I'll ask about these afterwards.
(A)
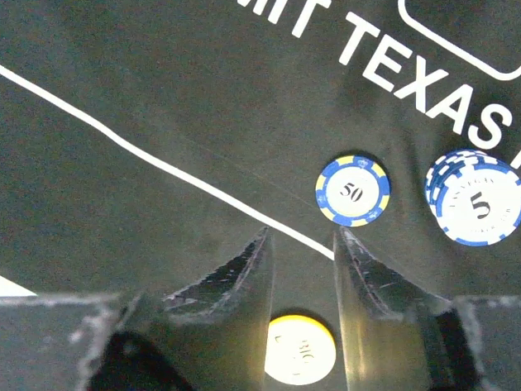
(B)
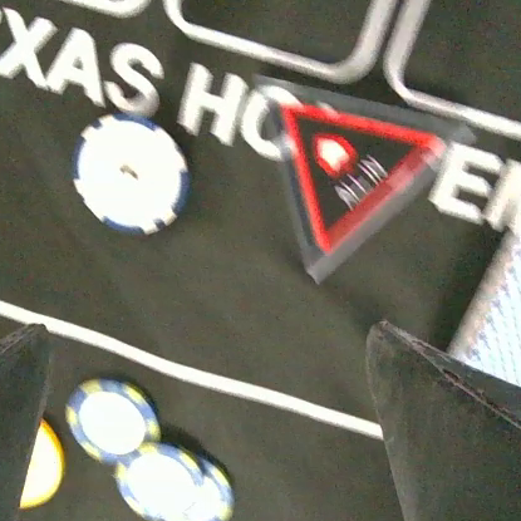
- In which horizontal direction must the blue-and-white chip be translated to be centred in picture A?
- Left
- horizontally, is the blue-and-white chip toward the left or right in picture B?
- Left
